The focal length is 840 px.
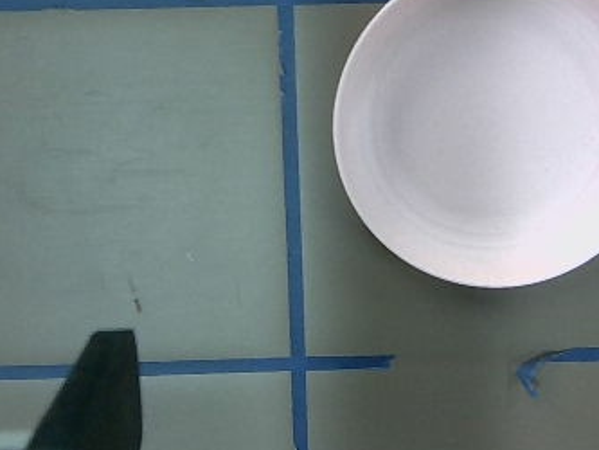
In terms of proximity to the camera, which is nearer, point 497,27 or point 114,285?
point 497,27

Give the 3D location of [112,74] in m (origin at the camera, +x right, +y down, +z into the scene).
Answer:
(-0.112, -0.090, 0.501)

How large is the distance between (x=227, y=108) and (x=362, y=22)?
96 mm

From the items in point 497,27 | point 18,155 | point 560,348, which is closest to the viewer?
point 497,27

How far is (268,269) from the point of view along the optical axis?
1.771 ft

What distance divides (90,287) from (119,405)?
16.65 inches

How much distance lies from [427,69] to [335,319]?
0.563 feet

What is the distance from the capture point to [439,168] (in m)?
0.51

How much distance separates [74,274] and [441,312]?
235 millimetres

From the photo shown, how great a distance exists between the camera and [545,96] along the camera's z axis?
0.50 metres

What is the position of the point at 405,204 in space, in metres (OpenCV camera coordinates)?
(0.065, -0.013, 0.514)

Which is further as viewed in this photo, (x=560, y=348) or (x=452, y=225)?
(x=560, y=348)

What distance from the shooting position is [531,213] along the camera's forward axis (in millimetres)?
520

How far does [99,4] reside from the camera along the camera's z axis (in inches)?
19.23

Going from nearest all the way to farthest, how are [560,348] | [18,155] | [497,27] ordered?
1. [497,27]
2. [18,155]
3. [560,348]

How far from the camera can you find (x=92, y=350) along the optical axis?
13.9 centimetres

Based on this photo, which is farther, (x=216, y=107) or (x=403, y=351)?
(x=403, y=351)

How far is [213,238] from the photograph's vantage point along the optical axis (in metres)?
0.53

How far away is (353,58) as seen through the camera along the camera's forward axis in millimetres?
471

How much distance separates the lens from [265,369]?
56.2 cm

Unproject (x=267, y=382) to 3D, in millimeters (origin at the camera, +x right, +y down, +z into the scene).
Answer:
(-21, 102, 565)

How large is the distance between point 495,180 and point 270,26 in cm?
16.6

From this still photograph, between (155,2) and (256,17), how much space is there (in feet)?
0.20
